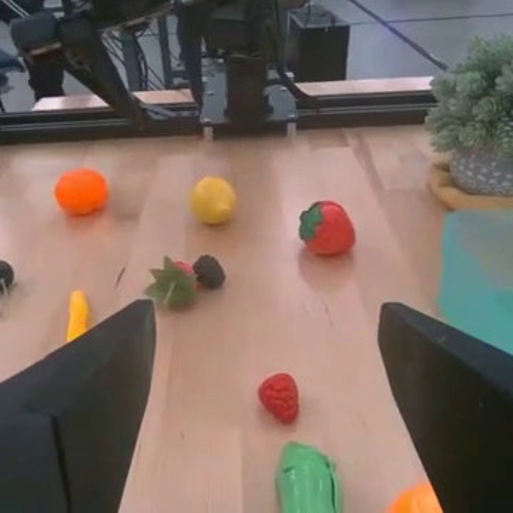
- Relative to my gripper, is the green cucumber @ <307, 478> on the left or the right?
A) right B) left
- A
- For pointing straight at the green cucumber @ <307, 478>, is the needed shift up or down in the camera frame?
A) down B) up
- A
- How far to go forward till I'm level with the green cucumber @ <307, 478>?
A) 152 mm B) 72 mm
- B
